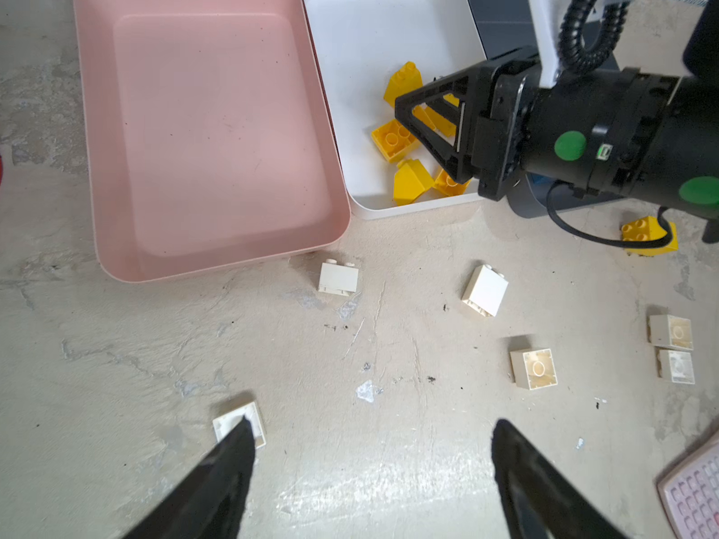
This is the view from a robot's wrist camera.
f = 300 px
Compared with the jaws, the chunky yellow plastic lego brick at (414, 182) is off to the right.
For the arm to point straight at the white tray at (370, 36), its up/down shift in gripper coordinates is 148 mm up.
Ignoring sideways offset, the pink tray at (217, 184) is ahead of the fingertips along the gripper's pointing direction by 217 mm.
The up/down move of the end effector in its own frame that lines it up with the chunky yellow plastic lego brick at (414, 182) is 20 mm up.
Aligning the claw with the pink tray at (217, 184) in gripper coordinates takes 139 mm left and 22 mm up.
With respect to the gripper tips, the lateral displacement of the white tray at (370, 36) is 3 mm right.
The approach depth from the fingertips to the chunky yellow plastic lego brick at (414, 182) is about 229 mm.
